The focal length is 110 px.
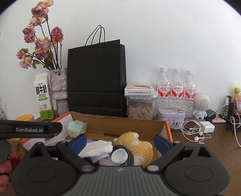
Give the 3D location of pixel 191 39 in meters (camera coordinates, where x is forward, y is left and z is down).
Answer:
(0.377, -0.332, -0.326)

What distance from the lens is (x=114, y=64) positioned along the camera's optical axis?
15.15 inches

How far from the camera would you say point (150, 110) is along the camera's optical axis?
15.98 inches

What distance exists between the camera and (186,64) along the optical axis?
1.383 ft

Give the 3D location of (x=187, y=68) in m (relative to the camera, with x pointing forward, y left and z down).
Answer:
(0.425, -0.308, -0.186)

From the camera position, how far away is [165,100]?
17.67 inches

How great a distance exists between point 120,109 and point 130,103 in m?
0.052

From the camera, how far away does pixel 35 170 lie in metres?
0.042

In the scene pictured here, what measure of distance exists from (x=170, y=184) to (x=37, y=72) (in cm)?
90.2

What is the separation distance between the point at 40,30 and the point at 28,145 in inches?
31.66

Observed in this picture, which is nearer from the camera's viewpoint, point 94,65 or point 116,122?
point 116,122

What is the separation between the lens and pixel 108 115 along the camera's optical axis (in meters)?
0.454

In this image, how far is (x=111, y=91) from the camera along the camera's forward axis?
42.1cm

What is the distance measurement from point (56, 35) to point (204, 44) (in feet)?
2.196

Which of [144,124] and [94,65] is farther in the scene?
[94,65]

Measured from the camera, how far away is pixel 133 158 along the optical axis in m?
0.193

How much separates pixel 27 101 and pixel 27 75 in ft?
0.747

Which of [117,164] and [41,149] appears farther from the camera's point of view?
[117,164]

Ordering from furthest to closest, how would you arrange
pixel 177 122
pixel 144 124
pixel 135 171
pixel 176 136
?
pixel 177 122, pixel 176 136, pixel 144 124, pixel 135 171

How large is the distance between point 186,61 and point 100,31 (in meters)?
0.435

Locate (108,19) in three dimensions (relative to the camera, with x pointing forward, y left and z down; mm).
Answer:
(426, 60, -447)

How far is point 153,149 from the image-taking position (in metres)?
0.290

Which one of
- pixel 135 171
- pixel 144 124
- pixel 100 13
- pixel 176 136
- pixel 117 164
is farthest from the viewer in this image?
pixel 100 13
